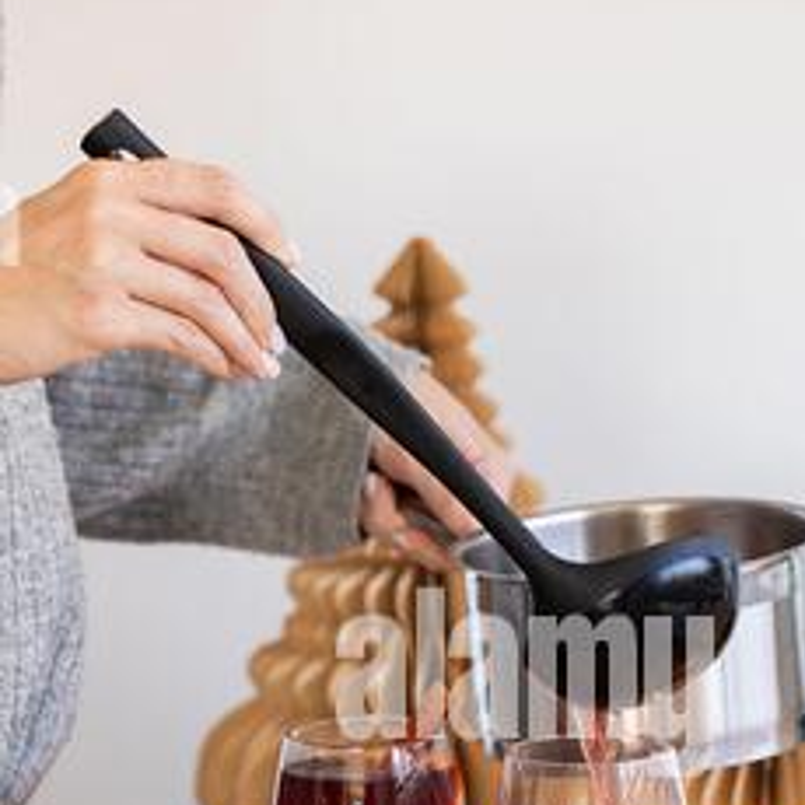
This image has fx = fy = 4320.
The longest measurement of the black ladle is around 1 ft.
From where the picture was taken, the stainless steel pot is about 6 ft away.
